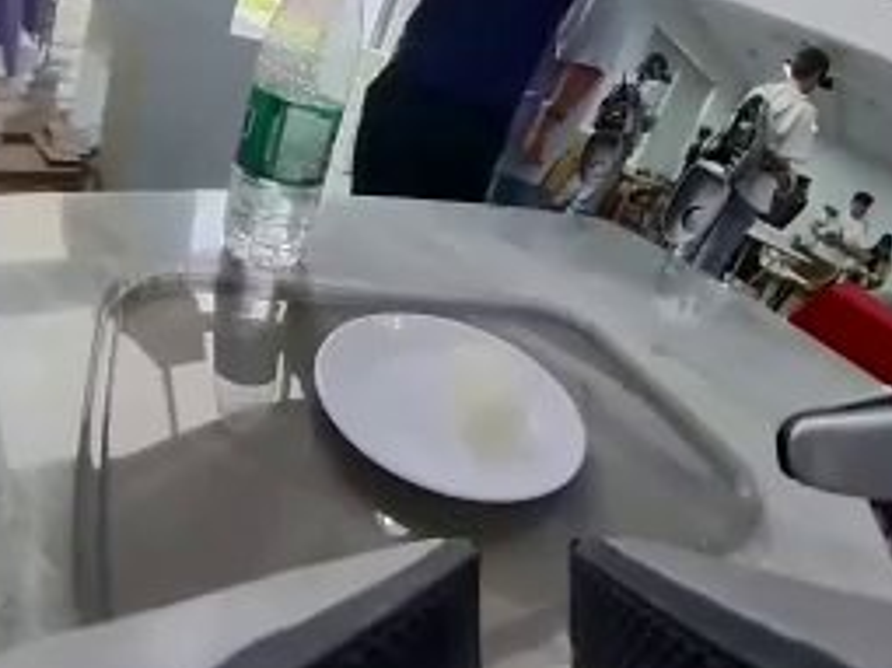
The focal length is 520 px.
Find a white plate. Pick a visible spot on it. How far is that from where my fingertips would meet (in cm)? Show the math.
Where the fingertips would meet: pixel (553, 514), depth ≈ 11.0 cm
White plate: pixel (435, 400), depth ≈ 29.4 cm
Forward = object depth − fingertip depth = 29.4 − 11.0 = 18.4 cm
Right of the fingertips ≈ -5.5 cm
Down from the fingertips ≈ 2.0 cm
Total distance = √(forward² + right² + down²) = √(18.4² + (-5.5)² + 2.0²) = 19.3 cm
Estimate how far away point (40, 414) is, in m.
0.171
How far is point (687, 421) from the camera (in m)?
0.383
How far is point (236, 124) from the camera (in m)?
1.572
